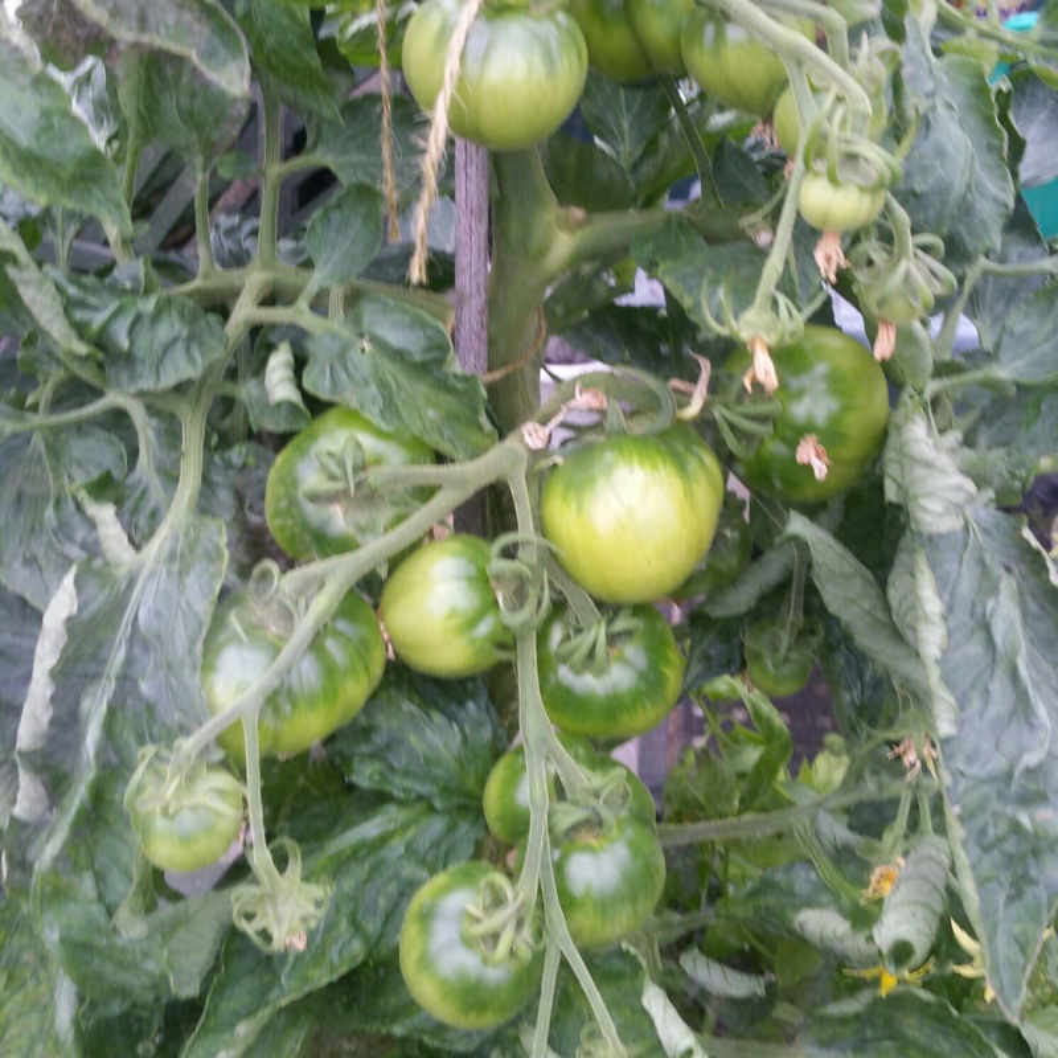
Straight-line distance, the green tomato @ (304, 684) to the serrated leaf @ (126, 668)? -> about 7.1 cm
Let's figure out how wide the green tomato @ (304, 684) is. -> about 6.6 cm
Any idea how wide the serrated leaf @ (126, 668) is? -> about 5.9 cm
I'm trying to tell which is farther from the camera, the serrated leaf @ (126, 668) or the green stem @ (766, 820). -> the green stem
